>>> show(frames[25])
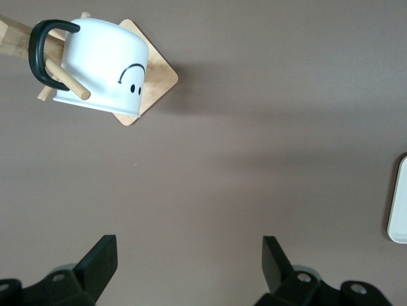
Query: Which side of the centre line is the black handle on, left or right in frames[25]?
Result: Left.
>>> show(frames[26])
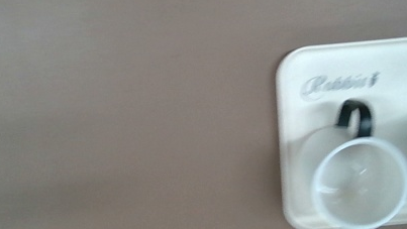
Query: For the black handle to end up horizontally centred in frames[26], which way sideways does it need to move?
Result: Left.
